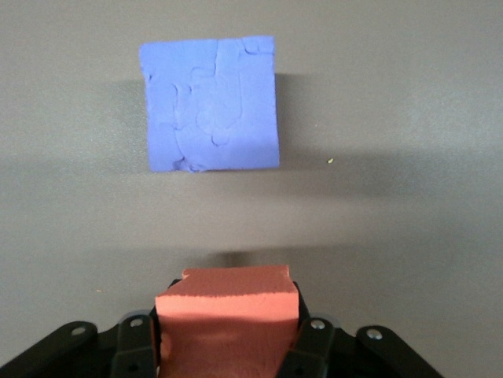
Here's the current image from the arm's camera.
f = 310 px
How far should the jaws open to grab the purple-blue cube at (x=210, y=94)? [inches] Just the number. 2.3
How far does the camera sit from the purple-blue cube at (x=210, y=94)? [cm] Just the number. 13.8
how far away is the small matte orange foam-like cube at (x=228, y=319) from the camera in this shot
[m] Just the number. 0.120
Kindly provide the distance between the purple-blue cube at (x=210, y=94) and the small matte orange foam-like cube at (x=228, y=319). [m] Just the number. 0.097
